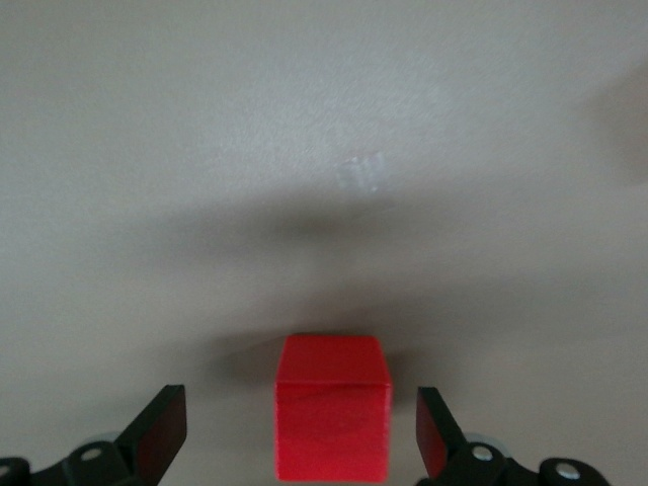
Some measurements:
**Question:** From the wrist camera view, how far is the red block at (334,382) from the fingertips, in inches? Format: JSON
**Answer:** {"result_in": 0.8}

